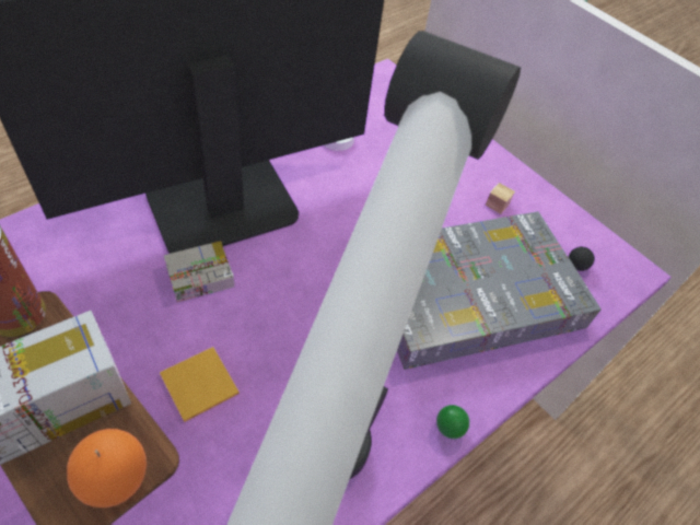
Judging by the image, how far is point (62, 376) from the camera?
0.49 meters

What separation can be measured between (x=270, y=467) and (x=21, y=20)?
1.854ft

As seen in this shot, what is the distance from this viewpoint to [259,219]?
960 mm

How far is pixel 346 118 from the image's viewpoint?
95.9 cm

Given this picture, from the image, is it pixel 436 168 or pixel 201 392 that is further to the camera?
pixel 201 392

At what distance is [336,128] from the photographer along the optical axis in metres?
0.97

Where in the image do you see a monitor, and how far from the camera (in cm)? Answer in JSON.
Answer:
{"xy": [174, 101], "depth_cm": 78.5}

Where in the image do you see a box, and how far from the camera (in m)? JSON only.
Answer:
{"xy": [33, 389], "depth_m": 0.482}

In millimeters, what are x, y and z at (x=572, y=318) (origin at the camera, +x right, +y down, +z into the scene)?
(318, 80, 858)

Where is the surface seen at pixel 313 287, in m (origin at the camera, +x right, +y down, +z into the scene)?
(-0.056, 0.037, 0.901)

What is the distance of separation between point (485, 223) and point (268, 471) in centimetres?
69.6

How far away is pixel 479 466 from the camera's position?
4.951 feet

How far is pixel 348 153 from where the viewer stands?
1088 millimetres

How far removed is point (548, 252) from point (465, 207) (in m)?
0.17

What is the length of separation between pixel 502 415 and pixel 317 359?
53.5cm

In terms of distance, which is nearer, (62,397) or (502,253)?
(62,397)

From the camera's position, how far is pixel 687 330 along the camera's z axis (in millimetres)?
1829

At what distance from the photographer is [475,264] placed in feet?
2.92
